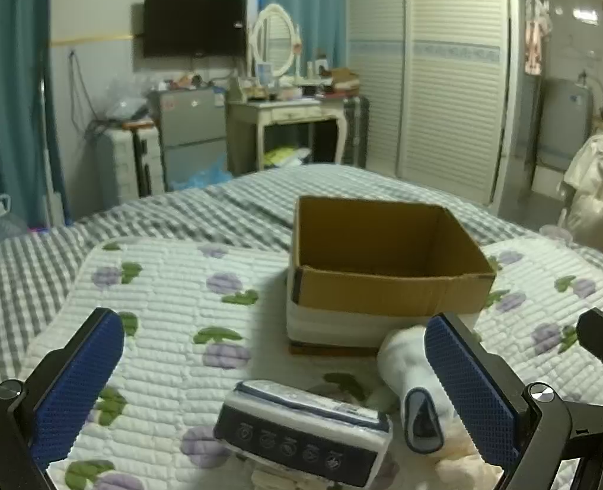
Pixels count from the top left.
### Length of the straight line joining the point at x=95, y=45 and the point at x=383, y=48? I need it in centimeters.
206.1

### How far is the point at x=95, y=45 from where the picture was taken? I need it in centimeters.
160.0

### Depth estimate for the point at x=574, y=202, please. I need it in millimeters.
1342

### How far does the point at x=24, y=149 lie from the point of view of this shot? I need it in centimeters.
158.0

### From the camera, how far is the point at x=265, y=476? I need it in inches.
9.4

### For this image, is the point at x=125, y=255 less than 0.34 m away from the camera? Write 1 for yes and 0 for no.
0

